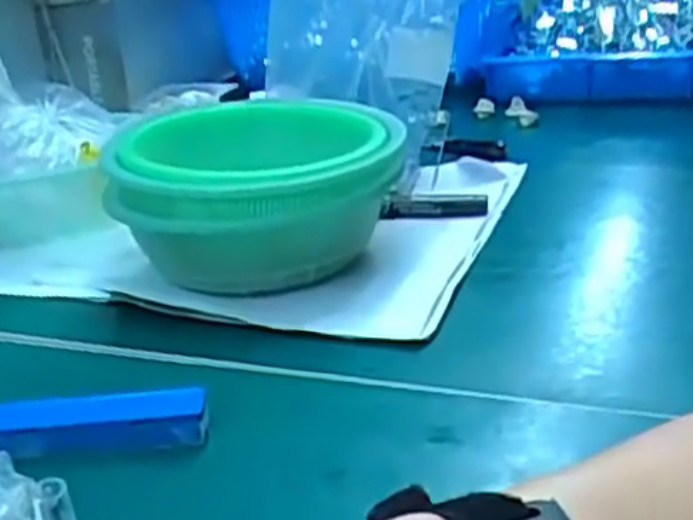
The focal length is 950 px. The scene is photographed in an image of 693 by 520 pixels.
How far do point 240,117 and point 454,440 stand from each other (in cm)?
31.1

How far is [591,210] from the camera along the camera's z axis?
67.2cm

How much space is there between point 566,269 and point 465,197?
0.107 meters

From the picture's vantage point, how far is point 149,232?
0.549 meters

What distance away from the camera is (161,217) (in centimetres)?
53.4

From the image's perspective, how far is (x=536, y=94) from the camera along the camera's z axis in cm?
89.2

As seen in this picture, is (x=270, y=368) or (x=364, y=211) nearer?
(x=270, y=368)

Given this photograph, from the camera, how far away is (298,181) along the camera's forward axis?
52.0cm

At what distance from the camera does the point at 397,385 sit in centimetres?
46.7

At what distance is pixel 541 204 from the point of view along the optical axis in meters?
0.684

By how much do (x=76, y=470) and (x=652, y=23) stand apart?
2.355 ft

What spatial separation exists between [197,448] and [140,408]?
1.27 inches

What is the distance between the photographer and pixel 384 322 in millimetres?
556

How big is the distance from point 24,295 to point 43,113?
0.165 metres

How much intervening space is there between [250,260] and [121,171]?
0.091 metres

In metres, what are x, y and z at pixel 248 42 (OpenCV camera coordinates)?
(-0.106, -0.234, 1.030)

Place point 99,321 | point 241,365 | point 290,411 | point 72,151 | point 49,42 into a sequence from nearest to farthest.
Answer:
point 290,411 < point 241,365 < point 99,321 < point 72,151 < point 49,42

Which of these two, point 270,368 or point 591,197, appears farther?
point 591,197

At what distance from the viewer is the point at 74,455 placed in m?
0.425

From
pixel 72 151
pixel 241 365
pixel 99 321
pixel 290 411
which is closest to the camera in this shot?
pixel 290 411

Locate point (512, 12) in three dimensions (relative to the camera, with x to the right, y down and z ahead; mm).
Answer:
(177, -265, 1057)

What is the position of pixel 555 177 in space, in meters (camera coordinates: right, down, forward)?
(0.156, -0.061, 0.734)

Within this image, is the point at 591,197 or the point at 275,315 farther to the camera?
the point at 591,197
